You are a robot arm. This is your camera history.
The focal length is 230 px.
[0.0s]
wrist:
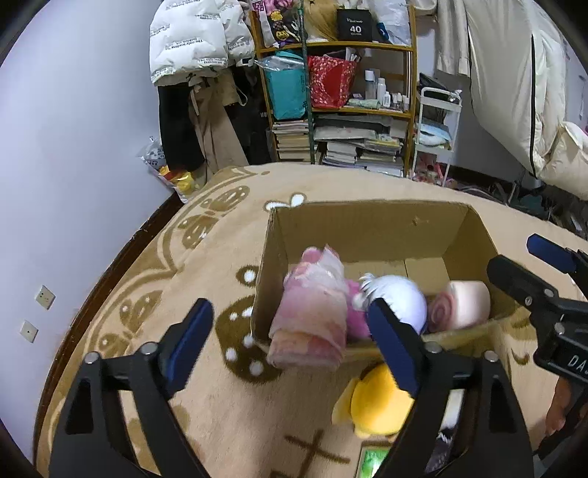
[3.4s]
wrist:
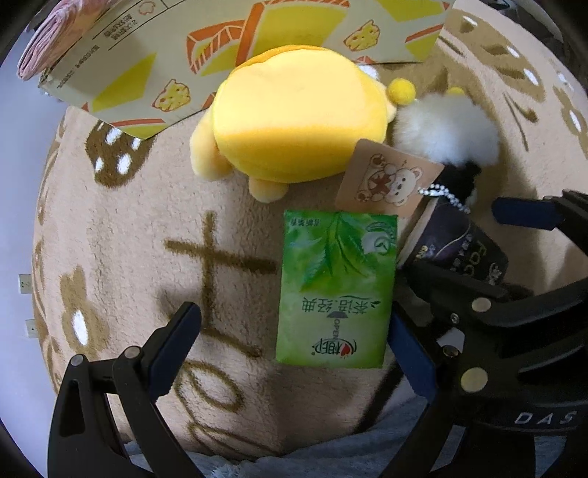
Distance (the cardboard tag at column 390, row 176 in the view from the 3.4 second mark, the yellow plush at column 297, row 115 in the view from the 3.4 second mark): 0.049 metres
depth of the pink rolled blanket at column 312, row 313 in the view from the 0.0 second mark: 0.137 metres
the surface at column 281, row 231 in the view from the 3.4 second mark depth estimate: 0.124 metres
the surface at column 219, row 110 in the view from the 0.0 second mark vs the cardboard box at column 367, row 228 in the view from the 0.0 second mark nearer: The cardboard box at column 367, row 228 in the view from the 0.0 second mark
